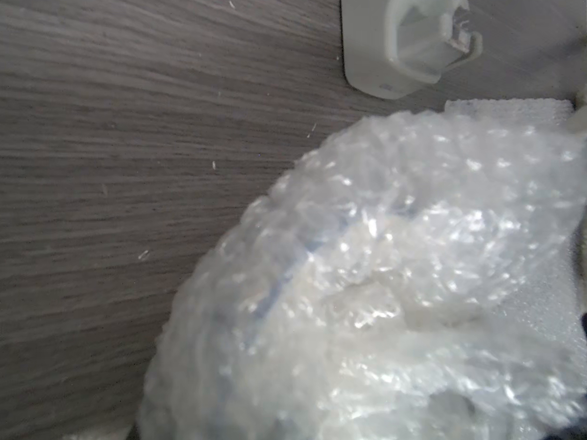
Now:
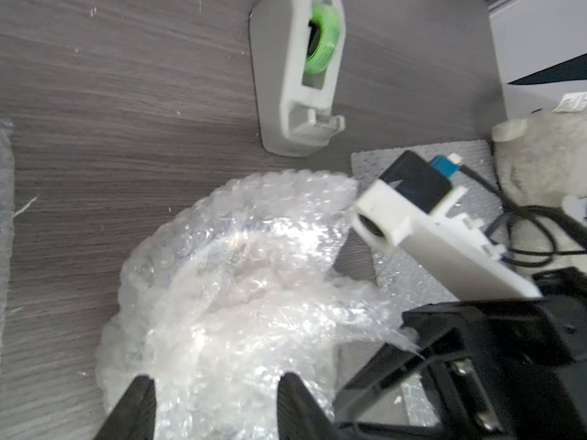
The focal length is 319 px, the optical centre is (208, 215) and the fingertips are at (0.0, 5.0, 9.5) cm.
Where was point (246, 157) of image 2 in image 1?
[321, 92]
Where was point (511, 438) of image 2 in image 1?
out of view
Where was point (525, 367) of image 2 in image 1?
out of view
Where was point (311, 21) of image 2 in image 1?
out of view
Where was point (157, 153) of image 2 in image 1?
[197, 69]
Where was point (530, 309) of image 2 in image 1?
out of view
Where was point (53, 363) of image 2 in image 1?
[19, 427]
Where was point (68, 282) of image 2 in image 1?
[45, 286]
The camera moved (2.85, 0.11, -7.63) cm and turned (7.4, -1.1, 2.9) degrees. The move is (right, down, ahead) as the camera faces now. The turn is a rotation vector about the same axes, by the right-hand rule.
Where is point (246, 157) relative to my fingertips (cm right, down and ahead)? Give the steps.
In image 1: (321, 92)
Lens distortion: small
With the camera's turn undone = (321, 92) rotated by (-7.4, 1.1, -2.9) degrees = (318, 131)
Parallax in x = 318 - 246 = 72 px
Pixels from centre = 318 - 208 = 110 px
Depth = (focal length * move right - pixels from centre * move ahead) / parallax = (319 * 2.85 - 110 * (-7.63)) / 72 = (909.15 - (-839.3)) / 72 = 1748.45 / 72 = 24.3 cm
Right of the camera: about 2.9 cm
Down from the camera: about -4.1 cm
Offset = (right, down, depth) - fingertips = (2.9, -4.1, 24.3) - (0.0, 5.0, 9.5) = (2.9, -9.1, 14.8) cm
Would the fingertips close on that exact spot? no
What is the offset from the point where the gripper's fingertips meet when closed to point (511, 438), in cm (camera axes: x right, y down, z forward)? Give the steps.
In image 1: out of view, so can't triangulate
Depth: about 12.4 cm
Right of the camera: about 11.9 cm
Down from the camera: about 8.2 cm
Offset = (right, down, depth) - fingertips = (11.9, 8.2, 12.4) - (0.0, 5.0, 9.5) = (11.9, 3.2, 2.9) cm
Would the fingertips close on that exact spot? no
